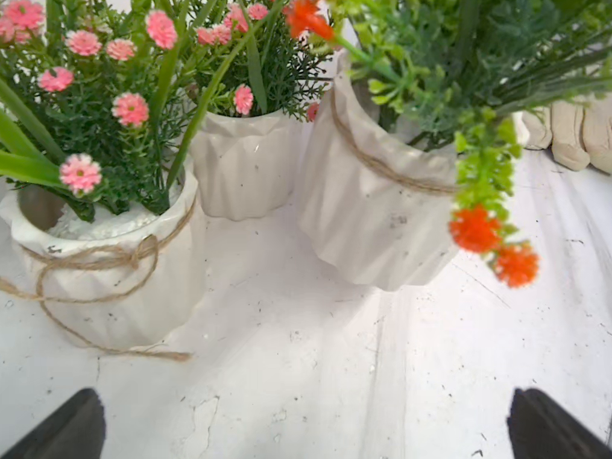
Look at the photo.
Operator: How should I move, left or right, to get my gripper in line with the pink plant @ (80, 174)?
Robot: I'm going with left.
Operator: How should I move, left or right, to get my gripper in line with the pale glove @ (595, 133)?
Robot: I'm going with right.
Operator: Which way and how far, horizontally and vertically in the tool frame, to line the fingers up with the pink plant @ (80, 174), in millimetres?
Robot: Move the gripper 71 millimetres left and 35 millimetres up.
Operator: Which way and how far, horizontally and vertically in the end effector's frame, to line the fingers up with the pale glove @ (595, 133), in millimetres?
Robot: You'd move 286 millimetres right and 57 millimetres down.
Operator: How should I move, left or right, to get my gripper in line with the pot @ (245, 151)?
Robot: I'm going with left.
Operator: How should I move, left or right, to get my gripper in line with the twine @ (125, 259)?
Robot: I'm going with left.
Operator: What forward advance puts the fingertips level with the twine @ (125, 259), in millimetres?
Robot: 82 millimetres forward.
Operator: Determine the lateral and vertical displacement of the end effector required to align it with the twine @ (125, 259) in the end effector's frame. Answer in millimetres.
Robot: To line the gripper up with the twine @ (125, 259) in its own frame, it should move 83 millimetres left and 20 millimetres down.
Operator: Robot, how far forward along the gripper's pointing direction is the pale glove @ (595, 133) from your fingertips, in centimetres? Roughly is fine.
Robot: Roughly 33 centimetres.
